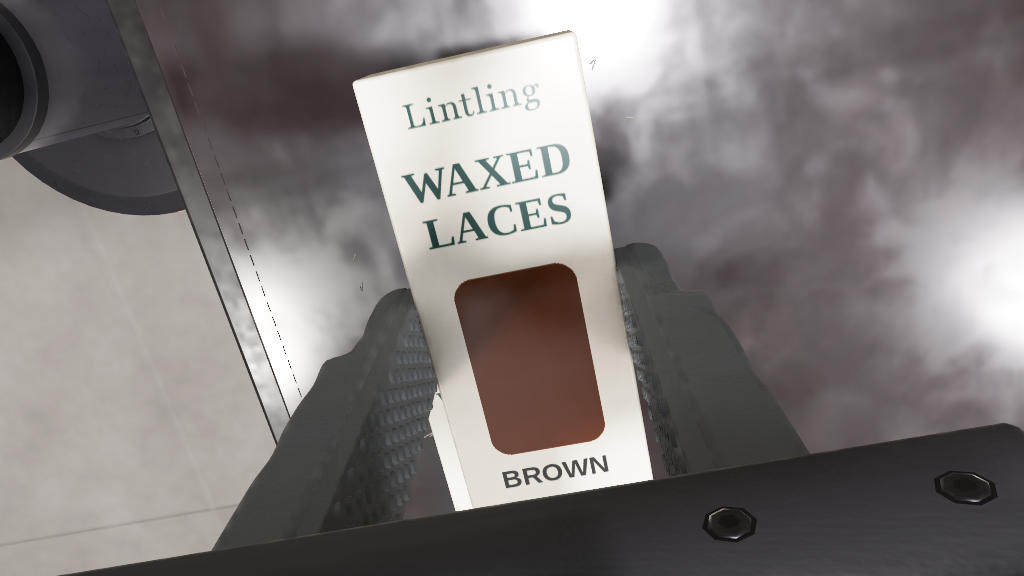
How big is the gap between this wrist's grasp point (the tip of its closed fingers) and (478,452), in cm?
3.9

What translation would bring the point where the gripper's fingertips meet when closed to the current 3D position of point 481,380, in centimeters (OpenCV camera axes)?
(-1.1, 1.8, -0.7)

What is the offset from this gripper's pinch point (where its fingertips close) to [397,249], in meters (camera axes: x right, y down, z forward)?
(-0.043, -0.019, 0.065)

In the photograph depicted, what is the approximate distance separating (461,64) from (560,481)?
108 millimetres

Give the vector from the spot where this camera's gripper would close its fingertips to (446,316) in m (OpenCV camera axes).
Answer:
(-0.019, 0.001, -0.013)

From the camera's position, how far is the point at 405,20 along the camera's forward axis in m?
0.224

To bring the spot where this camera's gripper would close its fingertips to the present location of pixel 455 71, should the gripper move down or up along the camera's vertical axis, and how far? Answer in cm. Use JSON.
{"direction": "up", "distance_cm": 5.2}

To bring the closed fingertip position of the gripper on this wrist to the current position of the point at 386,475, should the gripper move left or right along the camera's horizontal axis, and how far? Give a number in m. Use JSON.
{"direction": "left", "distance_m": 0.026}

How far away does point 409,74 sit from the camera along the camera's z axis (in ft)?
0.501

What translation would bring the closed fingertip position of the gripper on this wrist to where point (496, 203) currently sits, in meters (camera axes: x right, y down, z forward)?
(-0.007, -0.025, -0.023)

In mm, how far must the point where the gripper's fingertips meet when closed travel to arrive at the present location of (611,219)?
73

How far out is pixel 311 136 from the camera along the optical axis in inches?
9.35

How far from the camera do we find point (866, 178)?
9.38 inches

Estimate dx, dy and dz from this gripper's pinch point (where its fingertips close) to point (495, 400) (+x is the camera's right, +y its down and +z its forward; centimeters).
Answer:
(-0.7, 2.3, -0.5)

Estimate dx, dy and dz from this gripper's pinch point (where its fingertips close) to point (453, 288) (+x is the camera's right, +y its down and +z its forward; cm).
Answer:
(-1.7, -0.5, -1.5)

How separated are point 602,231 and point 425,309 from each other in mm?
46

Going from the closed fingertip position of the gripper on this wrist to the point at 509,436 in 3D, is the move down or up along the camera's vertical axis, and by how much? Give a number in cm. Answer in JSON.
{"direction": "down", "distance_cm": 3.3}

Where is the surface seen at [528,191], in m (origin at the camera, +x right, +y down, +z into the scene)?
(0.004, -0.022, 0.161)

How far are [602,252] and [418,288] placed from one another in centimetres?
4.4

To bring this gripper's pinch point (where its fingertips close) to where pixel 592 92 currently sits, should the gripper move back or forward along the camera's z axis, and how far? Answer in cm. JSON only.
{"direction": "forward", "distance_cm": 4.5}
